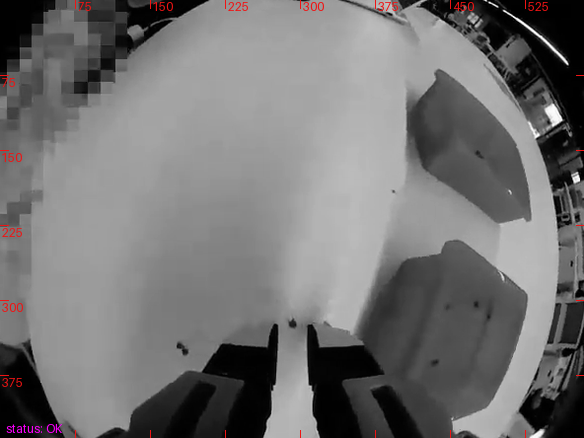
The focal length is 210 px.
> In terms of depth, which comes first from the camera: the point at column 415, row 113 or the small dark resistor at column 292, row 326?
That would be the small dark resistor at column 292, row 326.
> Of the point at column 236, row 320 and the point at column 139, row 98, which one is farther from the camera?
I'd go with the point at column 139, row 98.
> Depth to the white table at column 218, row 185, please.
The depth is 14.3 centimetres.
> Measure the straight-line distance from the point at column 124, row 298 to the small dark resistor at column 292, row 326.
Straight line: 13.2 centimetres.
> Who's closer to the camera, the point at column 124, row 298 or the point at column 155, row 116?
The point at column 124, row 298 is nearer.
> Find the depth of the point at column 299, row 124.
The depth is 16.2 centimetres.
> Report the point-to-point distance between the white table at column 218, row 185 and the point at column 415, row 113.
Best guess: 22.1 centimetres.
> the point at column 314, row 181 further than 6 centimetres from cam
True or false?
True.
